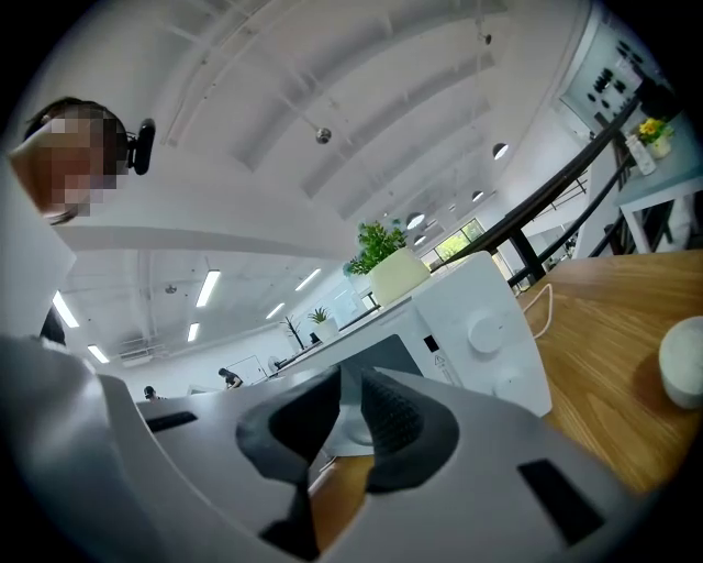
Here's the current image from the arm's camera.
Prompt: Compare the depth of the spot at column 337, row 255 and the microwave at pixel column 484, row 331; which is closer to the camera? Answer in JSON.
Response: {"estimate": "microwave at pixel column 484, row 331"}

Prompt: The spot at column 267, row 197 and the spot at column 334, row 206: which of them is farther from the lens? Answer in JSON.
Response: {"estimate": "spot at column 334, row 206"}

